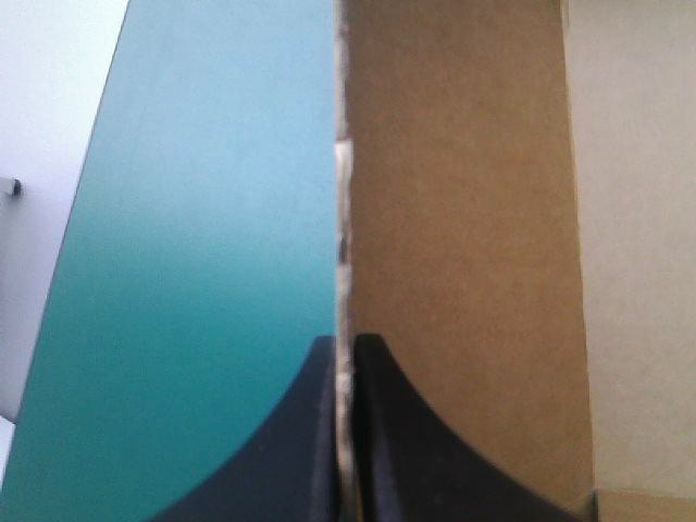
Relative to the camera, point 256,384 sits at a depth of 39.5 centimeters.
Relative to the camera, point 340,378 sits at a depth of 9.7 centimeters.
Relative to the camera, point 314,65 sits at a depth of 39.5 centimeters.
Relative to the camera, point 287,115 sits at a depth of 40.3 centimeters.
